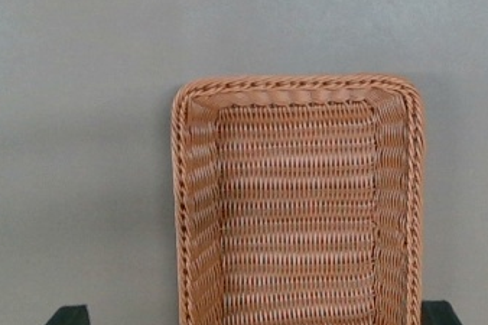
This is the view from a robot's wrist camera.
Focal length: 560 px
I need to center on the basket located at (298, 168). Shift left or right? right
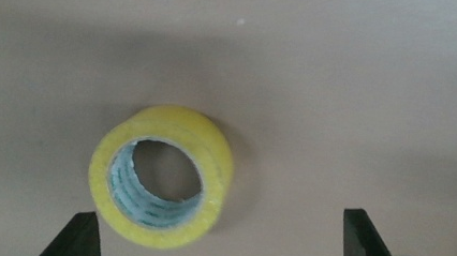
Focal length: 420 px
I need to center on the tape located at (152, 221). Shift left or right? left
